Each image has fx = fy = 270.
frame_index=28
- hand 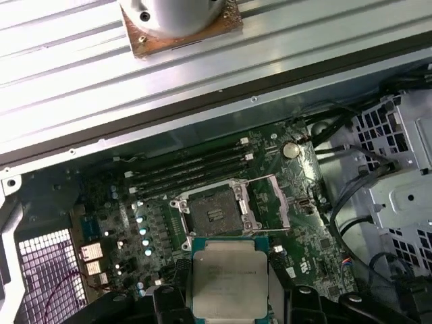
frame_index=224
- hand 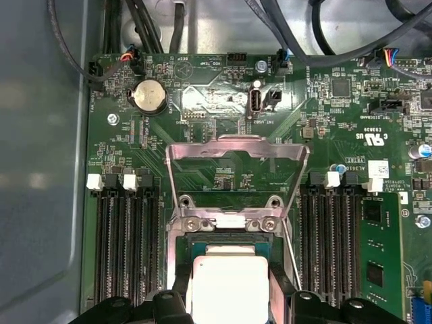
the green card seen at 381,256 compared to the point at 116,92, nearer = The green card seen at 381,256
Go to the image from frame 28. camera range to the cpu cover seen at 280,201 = 32.9 cm
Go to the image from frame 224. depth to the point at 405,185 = 16.8 cm
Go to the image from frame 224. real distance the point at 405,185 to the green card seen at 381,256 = 5.4 cm
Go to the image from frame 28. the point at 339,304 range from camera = 10.7 cm
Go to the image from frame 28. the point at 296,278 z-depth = 32.9 cm
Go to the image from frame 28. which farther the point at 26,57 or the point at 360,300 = The point at 26,57
